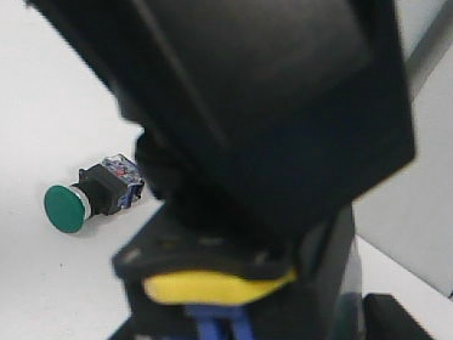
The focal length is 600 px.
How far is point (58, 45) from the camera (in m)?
0.632
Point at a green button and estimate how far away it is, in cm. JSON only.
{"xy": [63, 208], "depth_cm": 44.9}
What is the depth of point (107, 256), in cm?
45.6
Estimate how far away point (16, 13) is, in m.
0.644
